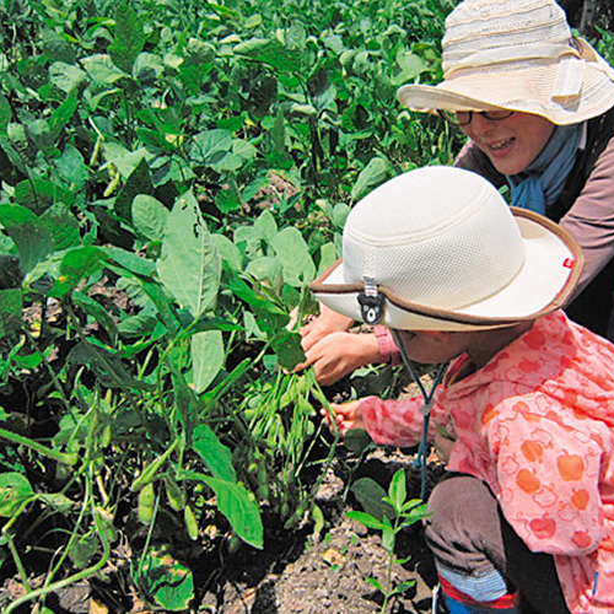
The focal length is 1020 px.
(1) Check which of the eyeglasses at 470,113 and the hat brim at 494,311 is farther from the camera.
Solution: the eyeglasses
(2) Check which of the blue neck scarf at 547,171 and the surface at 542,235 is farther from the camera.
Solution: the blue neck scarf at 547,171
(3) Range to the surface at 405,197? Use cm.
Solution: 112 centimetres
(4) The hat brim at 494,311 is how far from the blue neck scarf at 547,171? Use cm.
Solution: 45 centimetres
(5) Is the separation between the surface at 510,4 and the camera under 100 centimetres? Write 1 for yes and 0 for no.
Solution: 0
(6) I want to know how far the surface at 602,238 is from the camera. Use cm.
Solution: 144 centimetres
